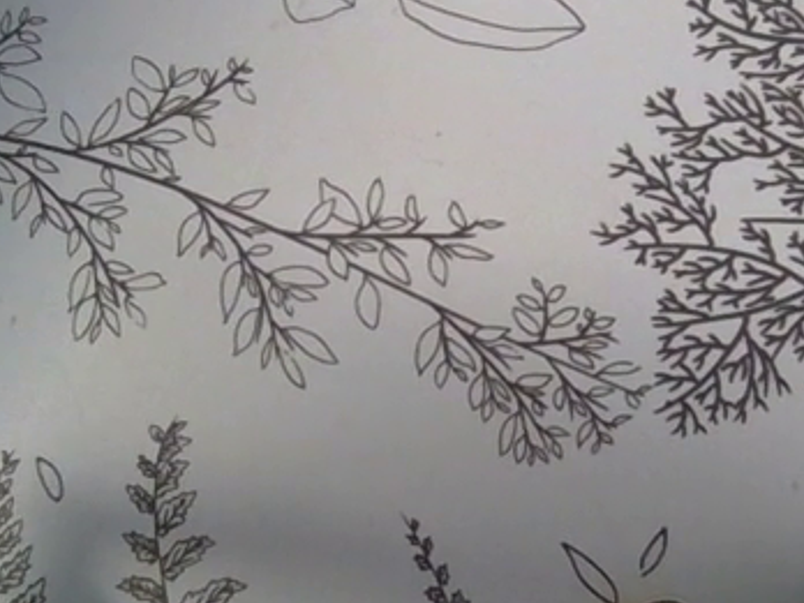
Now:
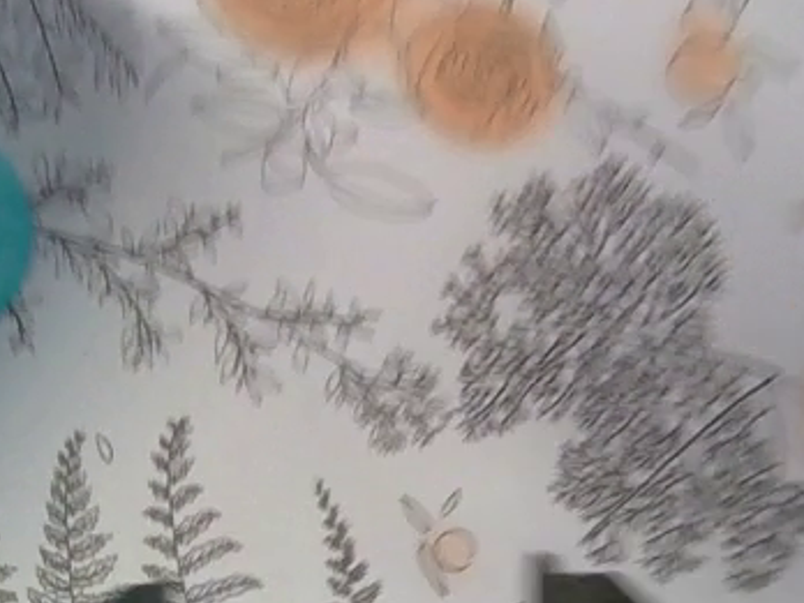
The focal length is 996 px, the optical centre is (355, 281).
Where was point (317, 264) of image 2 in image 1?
[387, 142]
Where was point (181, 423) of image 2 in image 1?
[171, 430]
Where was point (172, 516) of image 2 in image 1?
[165, 589]
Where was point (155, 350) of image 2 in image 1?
[124, 305]
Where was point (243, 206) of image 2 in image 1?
[256, 56]
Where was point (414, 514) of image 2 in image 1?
[588, 574]
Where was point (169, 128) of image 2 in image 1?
out of view
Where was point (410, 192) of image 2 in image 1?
[541, 5]
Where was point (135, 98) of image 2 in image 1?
out of view
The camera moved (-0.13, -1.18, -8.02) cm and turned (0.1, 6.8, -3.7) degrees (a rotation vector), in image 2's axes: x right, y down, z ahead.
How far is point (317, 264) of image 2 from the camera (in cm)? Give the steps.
In image 1: (387, 142)
Lens distortion: small
Without the rotation = (387, 142) rotated by (-0.1, -6.8, 3.7) degrees = (278, 142)
Shift in y = 142 - 264 = -122 px
Pixels from centre = 142 - 281 = -139 px
Depth = (focal length * move down - pixels from centre * move ahead) / shift = (996 * (-1.18) - (-139) * (-8.02)) / (-122) = (-1175.28 - 1114.78) / (-122) = -2290.06 / (-122) = 18.8 cm
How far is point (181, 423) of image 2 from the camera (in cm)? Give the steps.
In image 1: (171, 430)
Lens distortion: small
Without the rotation = (171, 430) rotated by (-0.1, -6.8, 3.7) degrees = (36, 420)
Shift in x = 36 - 181 = -145 px
Pixels from centre = 36 - 355 = -319 px
Depth = (focal length * move right - pixels from centre * move ahead) / shift = (996 * (-0.13) - (-319) * (-8.02)) / (-145) = (-129.48 - 2558.38) / (-145) = -2687.86 / (-145) = 18.5 cm
